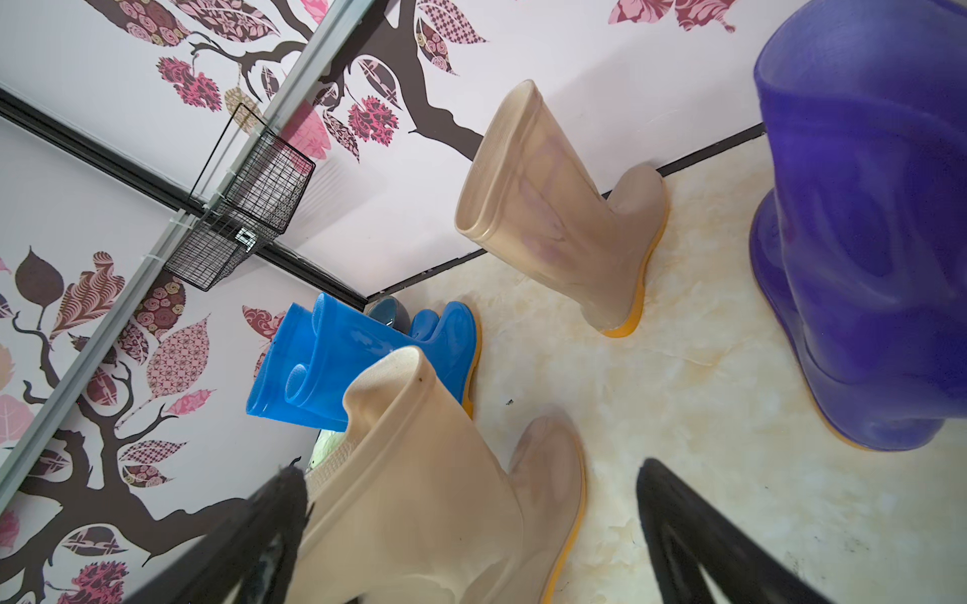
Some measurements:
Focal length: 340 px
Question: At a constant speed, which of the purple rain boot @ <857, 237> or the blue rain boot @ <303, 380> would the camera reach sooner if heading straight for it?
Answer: the purple rain boot

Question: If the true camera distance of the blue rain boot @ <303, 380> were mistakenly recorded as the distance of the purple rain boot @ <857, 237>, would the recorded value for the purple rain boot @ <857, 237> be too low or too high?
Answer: too high

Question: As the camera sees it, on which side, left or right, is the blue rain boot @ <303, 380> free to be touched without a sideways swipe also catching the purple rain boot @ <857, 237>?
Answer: left

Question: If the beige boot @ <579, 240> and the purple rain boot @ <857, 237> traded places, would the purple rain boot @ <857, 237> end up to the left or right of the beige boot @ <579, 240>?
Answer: left

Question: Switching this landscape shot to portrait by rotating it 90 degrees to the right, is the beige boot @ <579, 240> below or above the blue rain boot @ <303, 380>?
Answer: below

